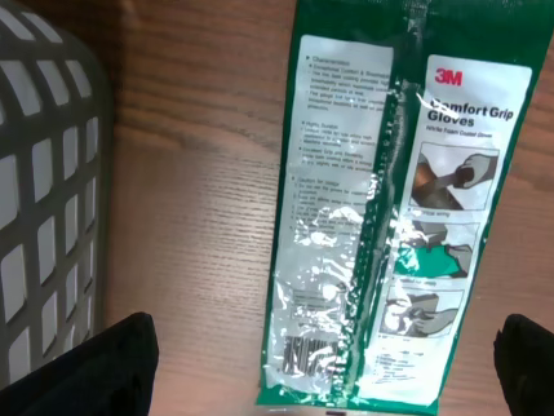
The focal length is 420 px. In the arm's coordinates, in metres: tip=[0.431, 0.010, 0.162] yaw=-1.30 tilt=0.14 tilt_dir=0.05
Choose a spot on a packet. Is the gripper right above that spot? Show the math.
Packet: pixel (421, 35)
Where the gripper would land: (312, 161)
Gap right in the image ≈ 0.059 m
Gap up in the image ≈ 0.070 m
Image right, in the arm's axes = (cos(yaw), sin(yaw)) = (cos(-1.30), sin(-1.30)) = (0.267, -0.964)
Image up, in the arm's axes = (-sin(yaw), cos(yaw)) = (0.964, 0.267)
Move = gap right * image right + gap up * image up = 0.059 * (0.267, -0.964) + 0.070 * (0.964, 0.267) = (0.083, -0.038) m
Target = tip + move = (0.431, 0.010) + (0.083, -0.038) = (0.514, -0.028) m
Distance to move = sqrt(0.083^2 + (-0.038)^2) = 0.091 m
Lined up (within 0.02 m)? 0.091 >= 0.02, so no
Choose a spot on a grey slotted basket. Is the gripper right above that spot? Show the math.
Grey slotted basket: pixel (12, 104)
Where the gripper would land: (312, 161)
Gap right in the image ≈ -0.099 m
Gap up in the image ≈ 0.045 m
Image right, in the arm's axes = (cos(yaw), sin(yaw)) = (cos(-1.30), sin(-1.30)) = (0.267, -0.964)
Image up, in the arm's axes = (-sin(yaw), cos(yaw)) = (0.964, 0.267)
Move = gap right * image right + gap up * image up = -0.099 * (0.267, -0.964) + 0.045 * (0.964, 0.267) = (0.017, 0.107) m
Target = tip + move = (0.431, 0.010) + (0.017, 0.107) = (0.448, 0.117) m
Distance to move = sqrt(0.017^2 + 0.107^2) = 0.108 m
Lined up (within 0.02 m)? 0.108 >= 0.02, so no
